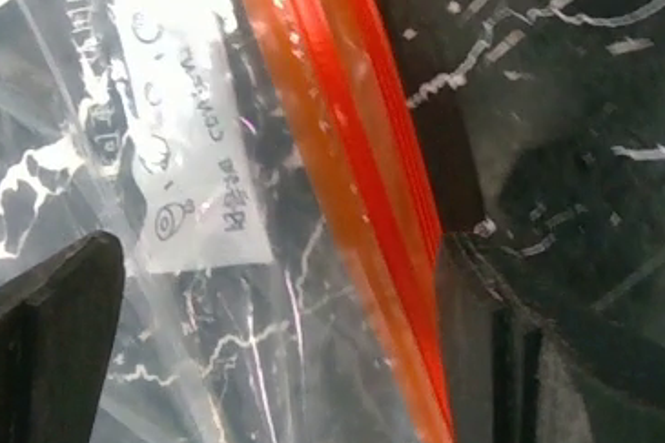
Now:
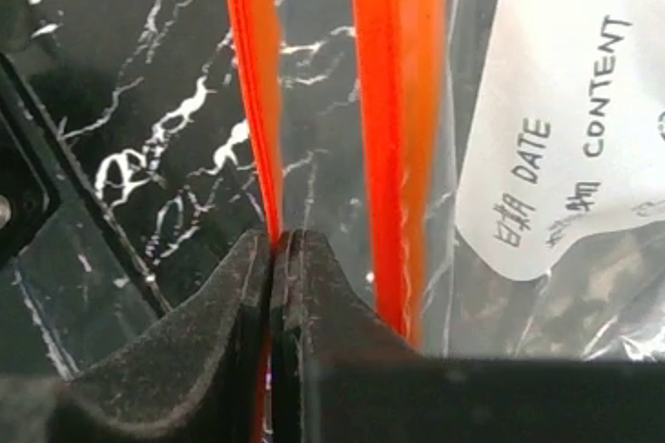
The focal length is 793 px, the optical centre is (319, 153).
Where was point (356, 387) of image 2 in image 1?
on the gripper
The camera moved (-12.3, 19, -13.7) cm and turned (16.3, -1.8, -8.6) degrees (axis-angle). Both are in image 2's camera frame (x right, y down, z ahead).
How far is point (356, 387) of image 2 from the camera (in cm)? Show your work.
Match in image 1: it moves with the camera, so can't triangulate
Depth by eye ≈ 3.9 cm
